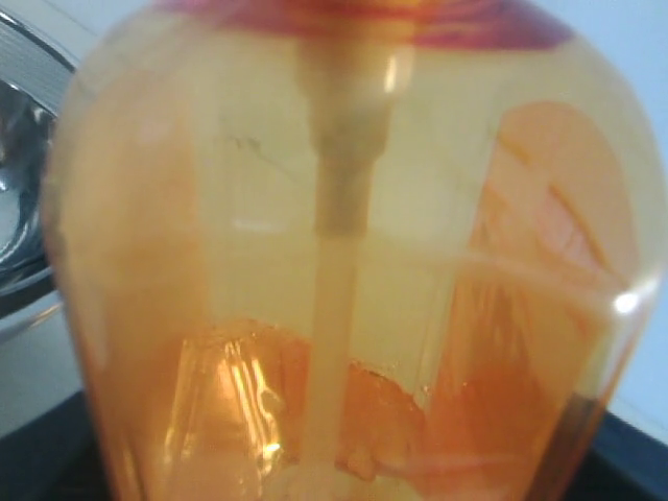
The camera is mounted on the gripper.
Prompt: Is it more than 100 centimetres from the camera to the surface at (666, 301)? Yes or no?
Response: No.

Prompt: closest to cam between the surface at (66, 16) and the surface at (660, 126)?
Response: Going with the surface at (660, 126).

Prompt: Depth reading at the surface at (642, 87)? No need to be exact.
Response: About 36 centimetres.

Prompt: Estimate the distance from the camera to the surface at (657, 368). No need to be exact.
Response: The depth is 46 centimetres.

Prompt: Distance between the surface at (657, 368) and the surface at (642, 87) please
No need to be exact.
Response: Roughly 25 centimetres in a straight line.

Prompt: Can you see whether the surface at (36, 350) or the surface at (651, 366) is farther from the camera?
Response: That's the surface at (651, 366).

